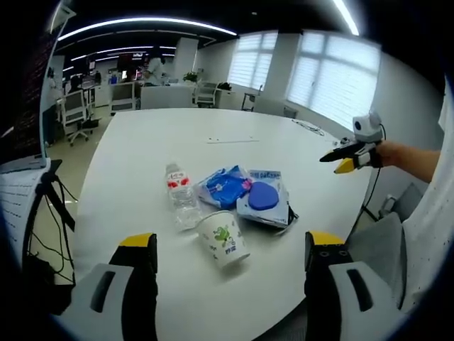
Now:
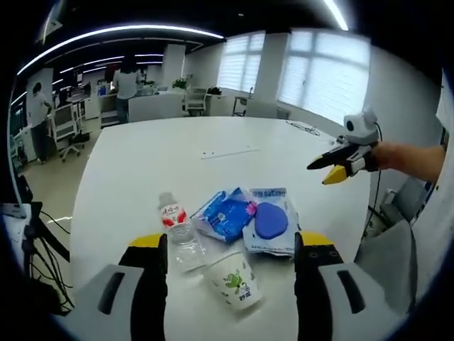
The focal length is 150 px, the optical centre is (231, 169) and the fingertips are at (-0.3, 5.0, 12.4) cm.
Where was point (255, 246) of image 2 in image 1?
[246, 213]
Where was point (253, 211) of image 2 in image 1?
[248, 186]
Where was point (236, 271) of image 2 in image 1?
[225, 225]
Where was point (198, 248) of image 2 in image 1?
[197, 210]
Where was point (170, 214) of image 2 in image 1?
[175, 178]
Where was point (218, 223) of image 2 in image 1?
[215, 192]
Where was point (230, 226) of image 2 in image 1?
[226, 196]
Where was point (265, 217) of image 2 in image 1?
[259, 193]
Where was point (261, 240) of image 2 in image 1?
[252, 210]
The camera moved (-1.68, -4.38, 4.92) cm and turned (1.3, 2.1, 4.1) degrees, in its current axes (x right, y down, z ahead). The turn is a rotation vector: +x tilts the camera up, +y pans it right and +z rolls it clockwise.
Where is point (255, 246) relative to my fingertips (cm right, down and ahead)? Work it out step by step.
Match in image 1: (246, 213)
Lens distortion: too large to triangulate
Depth ≈ 23.6 cm
Right of the camera ≈ 4.2 cm
Down from the camera ≈ 13.5 cm
From the fingertips = (right, down, depth) − fingertips = (4.2, 13.5, 23.6) − (-0.3, 5.0, 12.4) = (4.5, 8.5, 11.2) cm
Between the fingers? no
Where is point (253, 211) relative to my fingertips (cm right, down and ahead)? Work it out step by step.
Match in image 1: (248, 186)
Lens distortion: small
With the camera's turn undone = (248, 186) rotated by (-1.3, -2.1, -4.1) degrees = (244, 188)
Parallax in y = 188 − 211 = -23 px
Pixels from centre = 188 − 169 = 19 px
Depth = (focal length × move down − pixels from centre × move ahead) / parallax = (150 × (-4.38) − 19 × 4.92) / (-23) = (-657 − 93.48) / (-23) = -750.48 / (-23) = 32.6 cm
Right of the camera ≈ 5.1 cm
Down from the camera ≈ 9.5 cm
From the fingertips = (right, down, depth) − fingertips = (5.1, 9.5, 32.6) − (-0.3, 5.0, 12.4) = (5.4, 4.5, 20.2) cm
Between the fingers? no
